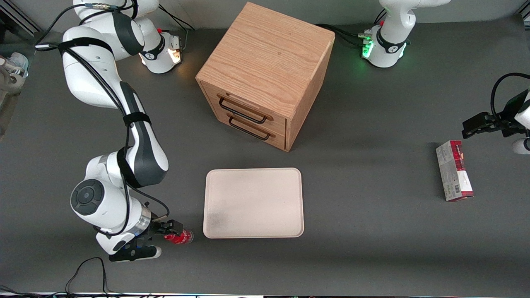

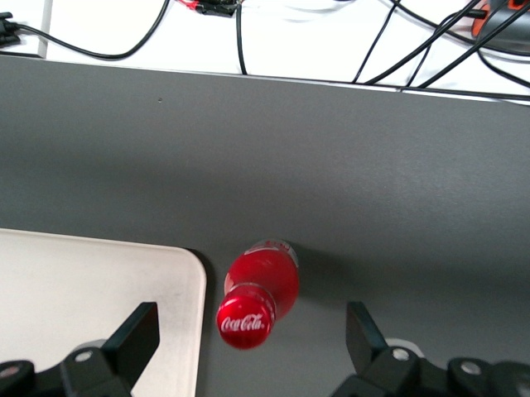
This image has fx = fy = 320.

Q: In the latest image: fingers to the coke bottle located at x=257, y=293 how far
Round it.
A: 0.02 metres
